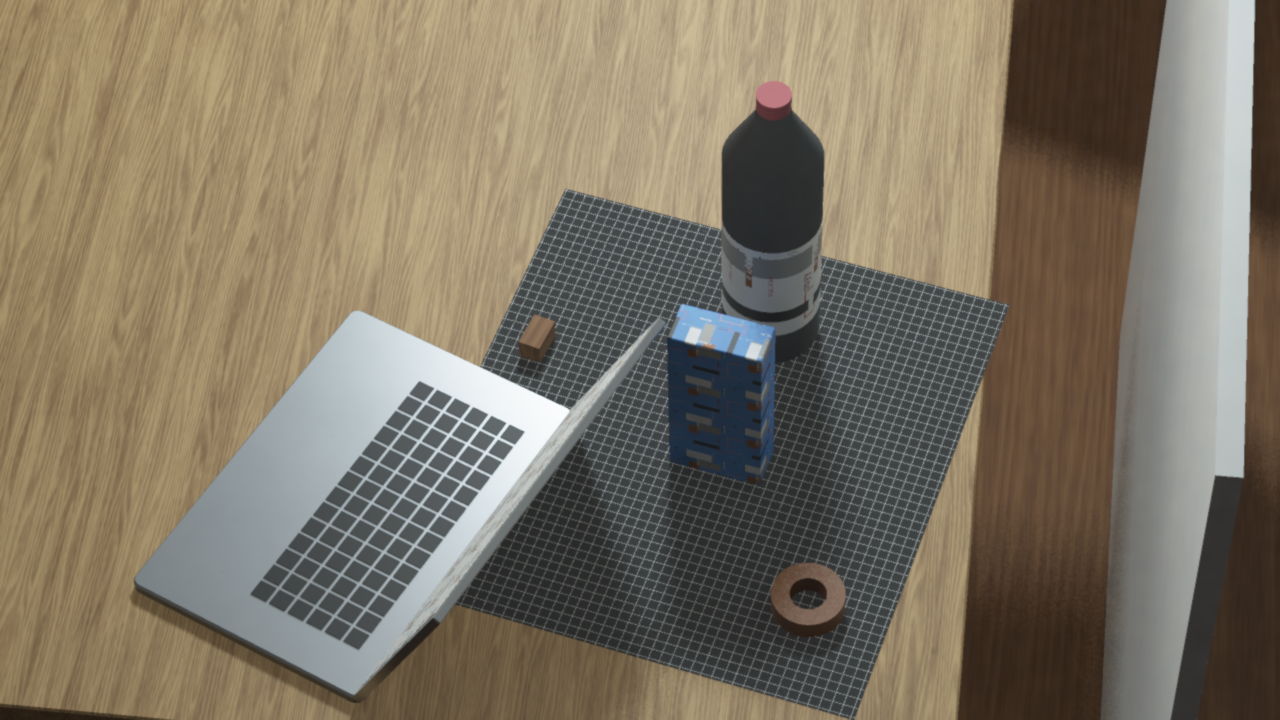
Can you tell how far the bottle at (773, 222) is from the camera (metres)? roughly 3.10 m
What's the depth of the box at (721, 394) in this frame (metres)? roughly 3.09 m
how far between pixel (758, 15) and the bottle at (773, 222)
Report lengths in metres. roughly 0.47 m
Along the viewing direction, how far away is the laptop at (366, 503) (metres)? roughly 3.15 m
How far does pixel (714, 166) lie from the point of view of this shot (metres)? roughly 3.40 m
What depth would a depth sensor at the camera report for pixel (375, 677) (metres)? roughly 2.98 m
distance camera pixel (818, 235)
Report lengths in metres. roughly 3.15 m
